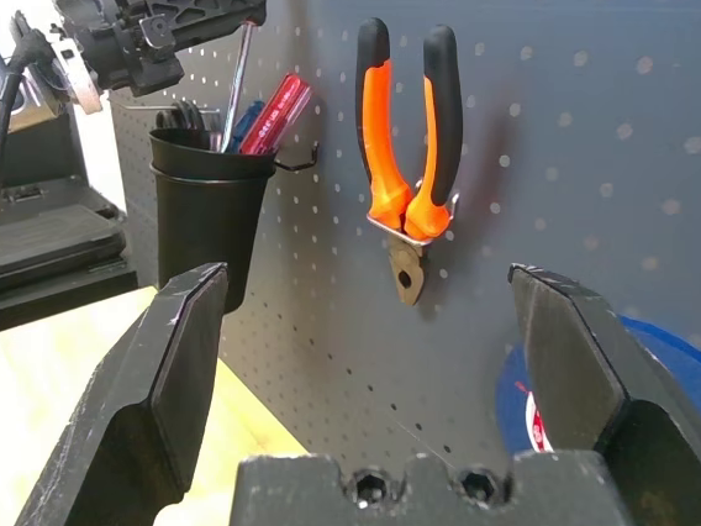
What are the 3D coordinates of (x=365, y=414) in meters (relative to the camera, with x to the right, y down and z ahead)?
(0.012, 0.119, 0.389)

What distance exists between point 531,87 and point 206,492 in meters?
0.417

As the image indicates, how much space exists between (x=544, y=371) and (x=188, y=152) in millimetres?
243

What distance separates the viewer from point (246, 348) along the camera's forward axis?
0.532 metres

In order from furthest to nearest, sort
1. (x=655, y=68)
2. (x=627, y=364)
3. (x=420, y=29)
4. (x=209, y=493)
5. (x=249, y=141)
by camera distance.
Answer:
(x=209, y=493) > (x=249, y=141) > (x=420, y=29) > (x=655, y=68) > (x=627, y=364)

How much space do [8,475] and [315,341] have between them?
31.2 cm

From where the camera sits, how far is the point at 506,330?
0.267 metres

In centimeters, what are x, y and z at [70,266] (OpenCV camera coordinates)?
(-57.2, 0.6, 97.3)

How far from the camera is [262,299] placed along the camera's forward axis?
1.555ft

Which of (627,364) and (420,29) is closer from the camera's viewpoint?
(627,364)

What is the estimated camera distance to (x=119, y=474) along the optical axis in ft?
0.240

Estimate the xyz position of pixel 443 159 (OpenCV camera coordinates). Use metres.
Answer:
(0.042, -0.047, 0.224)

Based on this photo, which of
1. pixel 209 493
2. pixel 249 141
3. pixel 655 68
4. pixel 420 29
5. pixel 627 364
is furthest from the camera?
pixel 209 493

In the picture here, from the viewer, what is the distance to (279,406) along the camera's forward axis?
50.7 centimetres

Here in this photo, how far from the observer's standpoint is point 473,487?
6.2 cm

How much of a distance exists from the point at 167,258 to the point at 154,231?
36.8cm

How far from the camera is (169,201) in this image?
1.003 feet

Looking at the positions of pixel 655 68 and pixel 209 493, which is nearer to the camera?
pixel 655 68

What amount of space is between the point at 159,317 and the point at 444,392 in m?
0.251

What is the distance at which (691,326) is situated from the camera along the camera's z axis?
0.655 ft

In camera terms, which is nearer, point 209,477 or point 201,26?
point 201,26

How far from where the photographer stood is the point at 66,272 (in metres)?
0.969

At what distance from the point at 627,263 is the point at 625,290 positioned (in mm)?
12
